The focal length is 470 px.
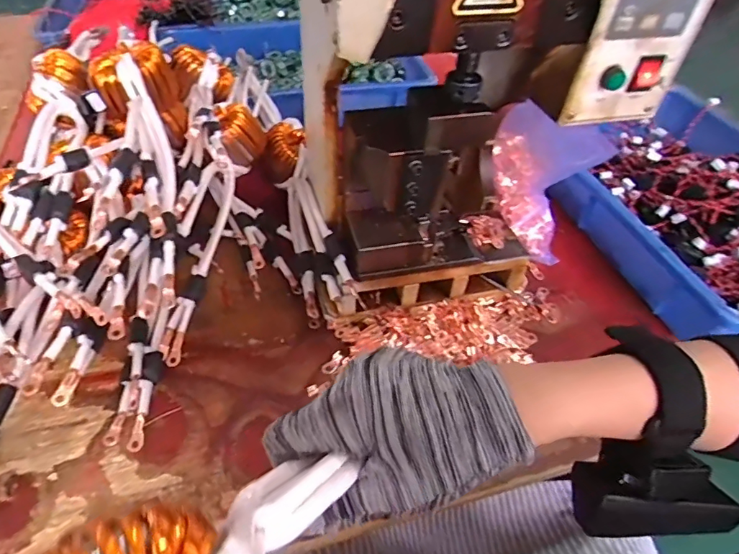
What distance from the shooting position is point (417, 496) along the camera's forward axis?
204 millimetres

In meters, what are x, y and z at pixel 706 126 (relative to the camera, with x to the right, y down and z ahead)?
(0.495, -0.222, 0.719)

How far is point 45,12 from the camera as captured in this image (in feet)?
2.767

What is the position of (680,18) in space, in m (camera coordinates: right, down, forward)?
(0.247, -0.206, 0.388)

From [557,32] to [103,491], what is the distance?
504 millimetres

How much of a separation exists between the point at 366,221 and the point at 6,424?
1.223ft

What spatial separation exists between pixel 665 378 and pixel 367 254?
0.908 feet

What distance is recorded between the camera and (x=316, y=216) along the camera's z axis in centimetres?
52.1

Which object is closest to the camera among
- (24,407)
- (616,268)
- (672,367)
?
(672,367)

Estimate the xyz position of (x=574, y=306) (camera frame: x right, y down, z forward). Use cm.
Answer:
(23.0, 3.3, 54.3)

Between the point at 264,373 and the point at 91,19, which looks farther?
the point at 91,19

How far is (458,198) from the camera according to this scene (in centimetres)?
62.8

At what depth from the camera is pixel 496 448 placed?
0.684ft

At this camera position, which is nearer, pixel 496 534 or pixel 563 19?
pixel 563 19

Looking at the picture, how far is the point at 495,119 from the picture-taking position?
515mm

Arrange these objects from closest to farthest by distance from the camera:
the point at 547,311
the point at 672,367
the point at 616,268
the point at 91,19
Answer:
the point at 672,367 → the point at 547,311 → the point at 616,268 → the point at 91,19

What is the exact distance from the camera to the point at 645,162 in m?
0.670

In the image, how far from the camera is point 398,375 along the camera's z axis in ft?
0.735

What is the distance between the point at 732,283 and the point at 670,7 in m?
0.292

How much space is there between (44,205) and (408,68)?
62.3 centimetres

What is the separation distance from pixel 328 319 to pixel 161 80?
12.28 inches

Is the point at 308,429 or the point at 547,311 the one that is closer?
the point at 308,429

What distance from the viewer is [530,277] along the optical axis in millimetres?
572
